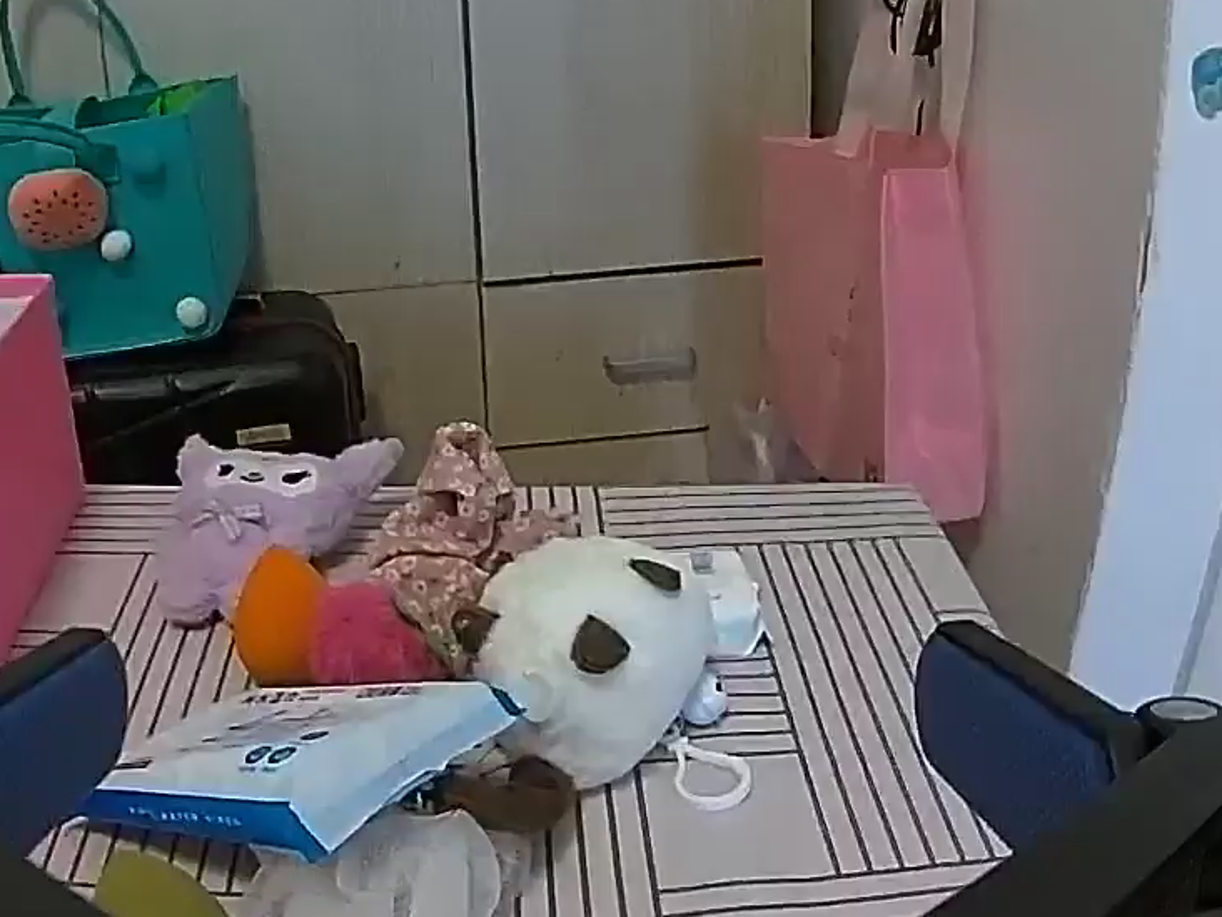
(1) Measuring horizontal pixel position from the image's left edge, is the white panda plush at 598,635 nearer to that edge than the purple plush at 237,500?
Solution: no
(2) Is it untrue that the white panda plush at 598,635 is not right of the purple plush at 237,500?
Solution: yes
